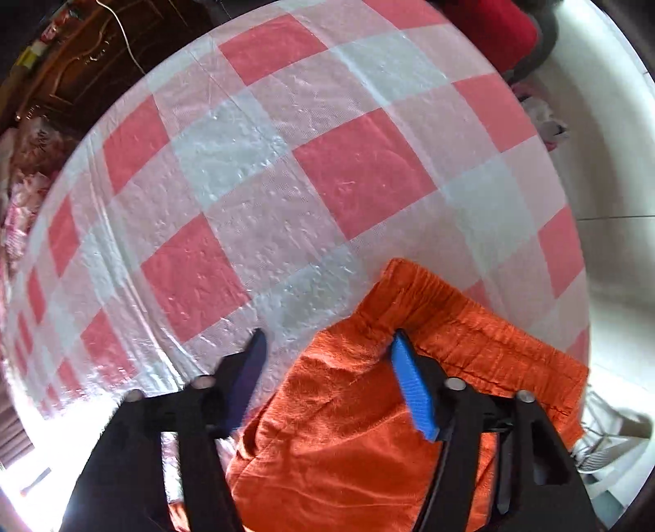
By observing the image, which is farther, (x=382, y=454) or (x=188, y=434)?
(x=382, y=454)

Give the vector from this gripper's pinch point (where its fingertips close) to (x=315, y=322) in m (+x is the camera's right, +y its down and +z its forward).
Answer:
(-0.007, -0.014, -0.016)

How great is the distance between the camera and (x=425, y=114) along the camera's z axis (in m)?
0.104

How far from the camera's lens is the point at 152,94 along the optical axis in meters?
0.102

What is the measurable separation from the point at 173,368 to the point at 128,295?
0.050 m

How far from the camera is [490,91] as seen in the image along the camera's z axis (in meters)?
0.101

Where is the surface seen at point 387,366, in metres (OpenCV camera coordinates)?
(0.026, 0.042, 0.106)

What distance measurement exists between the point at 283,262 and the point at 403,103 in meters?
0.100

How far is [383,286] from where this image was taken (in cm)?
10.0

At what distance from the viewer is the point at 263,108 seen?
0.104m

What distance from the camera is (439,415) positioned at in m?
0.062

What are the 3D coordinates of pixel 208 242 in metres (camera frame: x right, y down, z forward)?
(-0.057, -0.014, 0.110)

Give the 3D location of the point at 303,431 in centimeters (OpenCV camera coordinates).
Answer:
(-1.3, 7.8, 10.6)

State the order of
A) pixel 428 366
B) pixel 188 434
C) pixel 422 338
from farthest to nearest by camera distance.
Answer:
1. pixel 422 338
2. pixel 428 366
3. pixel 188 434

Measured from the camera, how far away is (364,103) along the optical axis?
0.341ft

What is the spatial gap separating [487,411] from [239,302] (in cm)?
11.0

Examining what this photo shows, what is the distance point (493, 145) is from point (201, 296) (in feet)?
0.567

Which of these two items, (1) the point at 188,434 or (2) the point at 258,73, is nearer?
(1) the point at 188,434

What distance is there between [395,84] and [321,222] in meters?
0.085

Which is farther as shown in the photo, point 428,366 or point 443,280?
point 443,280

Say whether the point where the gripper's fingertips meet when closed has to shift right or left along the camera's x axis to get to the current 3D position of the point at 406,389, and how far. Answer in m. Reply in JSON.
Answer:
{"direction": "right", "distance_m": 0.029}

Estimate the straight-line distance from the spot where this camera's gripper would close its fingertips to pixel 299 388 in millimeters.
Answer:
33

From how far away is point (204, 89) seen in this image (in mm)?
103

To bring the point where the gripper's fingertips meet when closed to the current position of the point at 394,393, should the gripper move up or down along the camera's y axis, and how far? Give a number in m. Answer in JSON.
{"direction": "down", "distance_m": 0.020}

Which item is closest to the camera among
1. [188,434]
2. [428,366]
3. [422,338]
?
[188,434]

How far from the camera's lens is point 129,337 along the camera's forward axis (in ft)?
0.380

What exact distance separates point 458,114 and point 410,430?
167 millimetres
